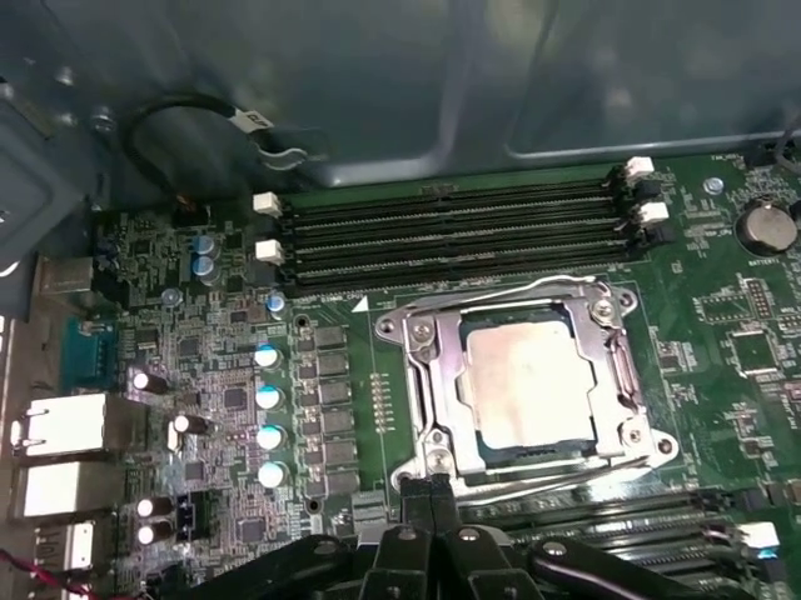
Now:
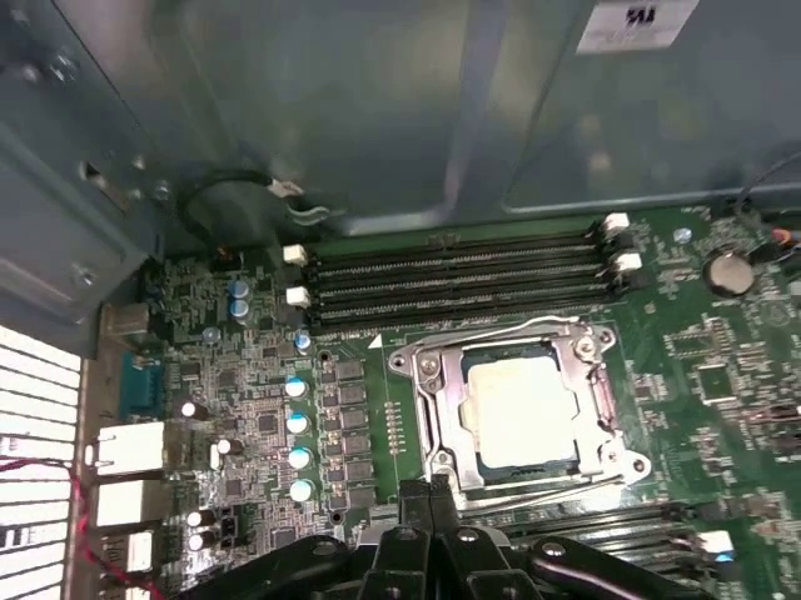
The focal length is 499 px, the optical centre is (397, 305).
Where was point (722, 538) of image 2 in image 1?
[766, 530]
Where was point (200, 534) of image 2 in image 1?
[153, 525]
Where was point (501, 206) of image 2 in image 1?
[505, 151]
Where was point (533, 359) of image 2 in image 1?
[543, 324]
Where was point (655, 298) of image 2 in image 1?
[682, 255]
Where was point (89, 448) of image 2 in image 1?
[16, 424]
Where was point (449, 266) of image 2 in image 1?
[446, 219]
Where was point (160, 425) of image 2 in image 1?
[101, 397]
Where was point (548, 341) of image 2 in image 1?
[560, 304]
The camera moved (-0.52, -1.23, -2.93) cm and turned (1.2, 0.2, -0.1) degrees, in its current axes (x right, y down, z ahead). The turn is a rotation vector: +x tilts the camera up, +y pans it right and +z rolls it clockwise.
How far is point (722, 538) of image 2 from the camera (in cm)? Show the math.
In image 1: (766, 530)
Lens distortion: small
Without the rotation = (766, 530) rotated by (-1.2, -0.2, 0.1) degrees = (766, 543)
Shift in x = 766 - 722 = 44 px
Pixels from centre = 766 - 397 = 369 px
Depth = (focal length × move right - pixels from centre × move ahead) / shift = (499 × (-0.52) - 369 × (-2.93)) / 44 = (-259.48 - (-1081.17)) / 44 = 821.69 / 44 = 18.7 cm
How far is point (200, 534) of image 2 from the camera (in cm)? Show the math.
In image 1: (153, 525)
Lens distortion: small
Without the rotation = (153, 525) rotated by (-1.2, -0.2, 0.1) degrees = (148, 538)
Shift in x = 148 - 200 = -52 px
Pixels from centre = 148 - 397 = -249 px
Depth = (focal length × move right - pixels from centre × move ahead) / shift = (499 × (-0.52) - (-249) × (-2.93)) / (-52) = (-259.48 - 729.57) / (-52) = -989.05 / (-52) = 19.0 cm
